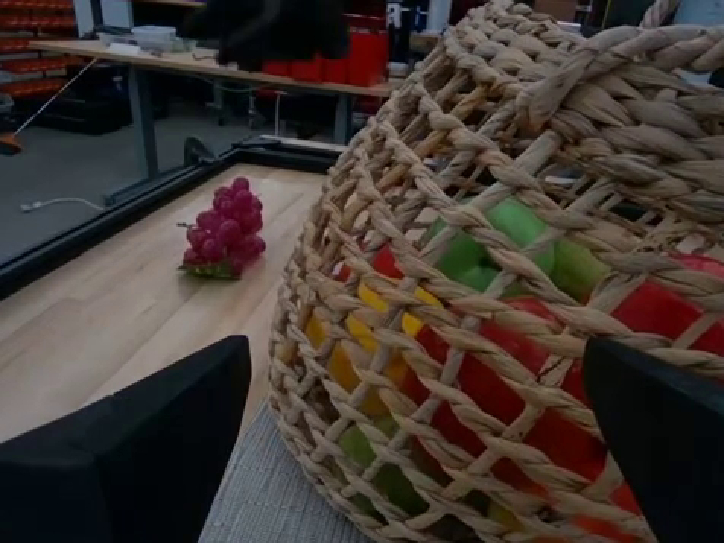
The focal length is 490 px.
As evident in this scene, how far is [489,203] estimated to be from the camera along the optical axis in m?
0.135

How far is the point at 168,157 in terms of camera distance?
10.784ft

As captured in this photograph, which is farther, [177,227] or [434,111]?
[177,227]

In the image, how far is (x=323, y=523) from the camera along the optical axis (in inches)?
9.30

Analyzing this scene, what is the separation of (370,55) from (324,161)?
1383 mm

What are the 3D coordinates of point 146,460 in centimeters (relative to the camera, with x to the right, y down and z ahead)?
(-3.0, 2.6, 6.8)

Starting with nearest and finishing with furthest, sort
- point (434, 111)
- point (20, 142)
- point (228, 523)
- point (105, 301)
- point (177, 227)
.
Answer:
1. point (434, 111)
2. point (228, 523)
3. point (105, 301)
4. point (177, 227)
5. point (20, 142)

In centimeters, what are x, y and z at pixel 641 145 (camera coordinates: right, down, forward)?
(7.0, -3.1, 12.0)

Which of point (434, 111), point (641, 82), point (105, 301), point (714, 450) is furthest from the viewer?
point (105, 301)

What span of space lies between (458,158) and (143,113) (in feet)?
10.448

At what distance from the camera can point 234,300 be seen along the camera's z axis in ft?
1.356

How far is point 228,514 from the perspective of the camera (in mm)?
238

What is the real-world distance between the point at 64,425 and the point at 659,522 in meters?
0.095

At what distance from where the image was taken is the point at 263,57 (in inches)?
16.06

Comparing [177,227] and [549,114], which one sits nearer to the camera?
[549,114]

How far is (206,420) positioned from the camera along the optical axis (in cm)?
8.5

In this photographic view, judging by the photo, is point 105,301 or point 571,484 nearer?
point 571,484

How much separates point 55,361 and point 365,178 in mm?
265

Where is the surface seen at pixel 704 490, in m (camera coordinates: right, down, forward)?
(0.052, 0.033, 0.071)

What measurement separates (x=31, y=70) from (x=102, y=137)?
67.9 centimetres

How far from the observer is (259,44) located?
15.69 inches

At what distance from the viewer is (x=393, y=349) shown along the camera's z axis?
0.550ft

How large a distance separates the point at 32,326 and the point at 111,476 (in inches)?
14.48
